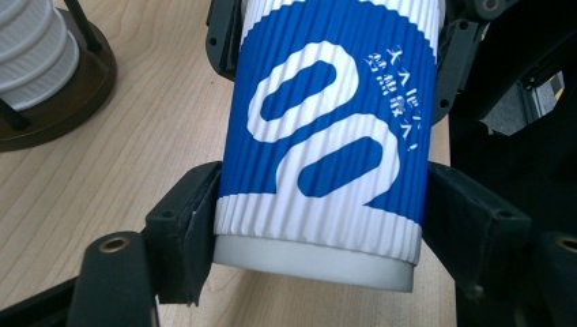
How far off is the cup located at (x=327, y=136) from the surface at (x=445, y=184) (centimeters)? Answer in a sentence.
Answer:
The vector from the surface at (x=445, y=184) to the cup located at (x=327, y=136) has a length of 4.1 cm.
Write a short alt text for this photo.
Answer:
A black gripper grasps a blue and white ribbed cup above a light wood-grain table.
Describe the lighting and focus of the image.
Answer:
Evenly lit, mostly sharp focus
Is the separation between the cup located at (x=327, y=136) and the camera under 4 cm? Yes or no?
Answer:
no
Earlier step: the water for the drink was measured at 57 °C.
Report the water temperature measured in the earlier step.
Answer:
57 °C
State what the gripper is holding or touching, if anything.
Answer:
The gripper is holding a blue and white ribbed paper cup between its black fingers.
